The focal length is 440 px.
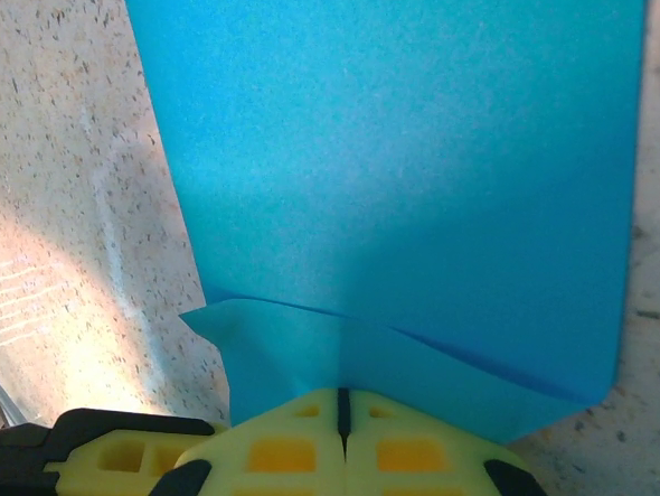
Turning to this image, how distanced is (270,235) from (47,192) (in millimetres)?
147

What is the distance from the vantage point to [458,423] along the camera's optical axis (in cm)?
7.5

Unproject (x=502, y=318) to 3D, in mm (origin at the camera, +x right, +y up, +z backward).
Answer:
(26, -11, -65)

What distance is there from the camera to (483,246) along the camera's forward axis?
0.208 feet

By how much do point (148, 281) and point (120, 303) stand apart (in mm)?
33

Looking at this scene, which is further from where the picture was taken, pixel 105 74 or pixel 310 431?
pixel 105 74

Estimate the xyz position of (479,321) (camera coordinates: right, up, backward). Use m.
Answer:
(0.023, -0.011, -0.067)

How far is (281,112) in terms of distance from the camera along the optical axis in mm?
83

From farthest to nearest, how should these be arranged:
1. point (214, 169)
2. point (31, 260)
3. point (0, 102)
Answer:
point (31, 260) → point (0, 102) → point (214, 169)

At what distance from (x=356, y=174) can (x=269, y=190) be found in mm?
24

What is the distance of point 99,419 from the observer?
0.117 meters

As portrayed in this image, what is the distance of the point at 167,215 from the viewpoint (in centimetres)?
12.5

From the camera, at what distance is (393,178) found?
7.1cm

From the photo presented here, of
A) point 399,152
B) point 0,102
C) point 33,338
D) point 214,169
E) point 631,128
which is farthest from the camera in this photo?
point 33,338

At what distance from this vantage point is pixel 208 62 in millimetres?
92

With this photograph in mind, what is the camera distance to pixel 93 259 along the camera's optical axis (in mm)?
175

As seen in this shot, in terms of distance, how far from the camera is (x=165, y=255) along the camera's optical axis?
5.22 inches

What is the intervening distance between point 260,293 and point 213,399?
0.054 meters

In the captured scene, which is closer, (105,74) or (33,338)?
(105,74)

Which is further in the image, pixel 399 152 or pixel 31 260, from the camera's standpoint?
pixel 31 260

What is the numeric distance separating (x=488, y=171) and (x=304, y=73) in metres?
0.037

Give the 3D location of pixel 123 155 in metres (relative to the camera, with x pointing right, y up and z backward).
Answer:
(-0.062, 0.028, -0.133)

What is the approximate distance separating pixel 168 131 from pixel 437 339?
0.274 ft
